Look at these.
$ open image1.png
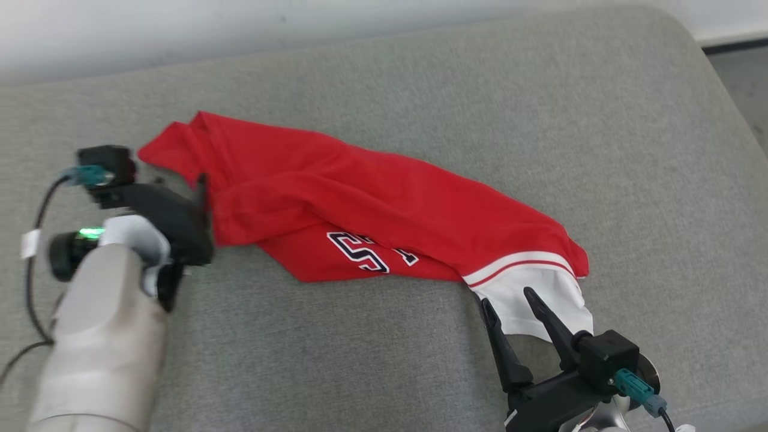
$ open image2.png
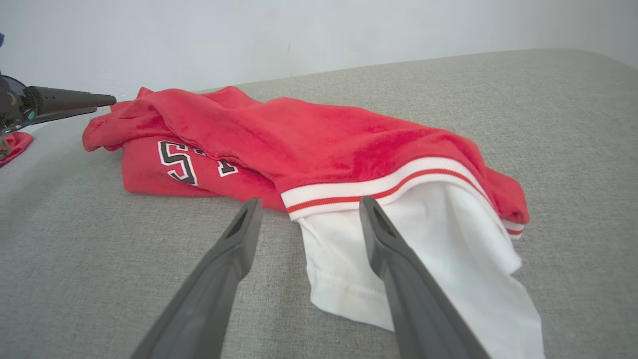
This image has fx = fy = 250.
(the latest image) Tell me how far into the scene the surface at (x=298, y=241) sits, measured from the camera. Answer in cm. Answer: 16.5 cm
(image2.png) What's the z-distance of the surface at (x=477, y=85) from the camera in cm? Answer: 26.6 cm
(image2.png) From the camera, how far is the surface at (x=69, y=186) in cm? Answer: 25.2 cm
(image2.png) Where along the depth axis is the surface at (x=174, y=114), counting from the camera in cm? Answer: 21.1 cm
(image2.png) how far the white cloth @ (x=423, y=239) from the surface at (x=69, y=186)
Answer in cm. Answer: 35.0 cm
